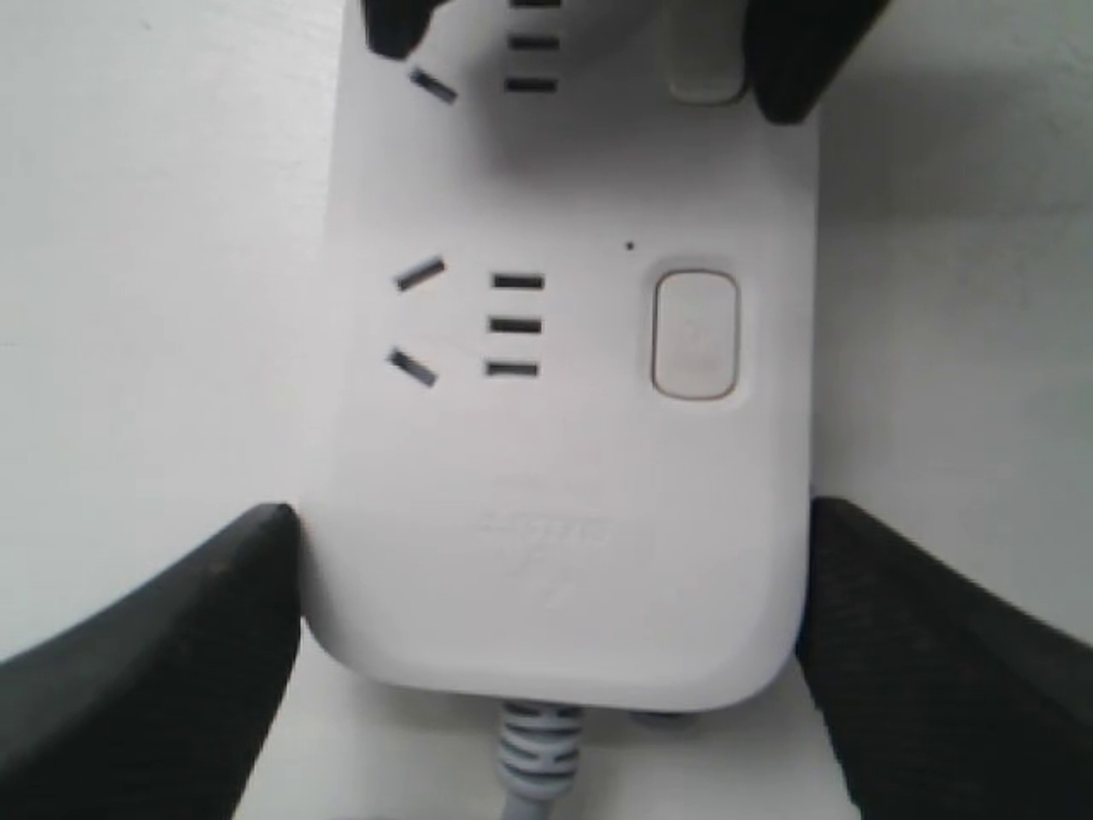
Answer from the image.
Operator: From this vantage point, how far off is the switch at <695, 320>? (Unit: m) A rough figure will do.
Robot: 0.11 metres
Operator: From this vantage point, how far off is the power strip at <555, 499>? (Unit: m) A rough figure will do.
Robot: 0.11 metres
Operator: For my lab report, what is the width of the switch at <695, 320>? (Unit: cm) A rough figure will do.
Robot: 1 centimetre
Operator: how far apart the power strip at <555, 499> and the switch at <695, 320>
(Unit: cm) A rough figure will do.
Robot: 3 centimetres
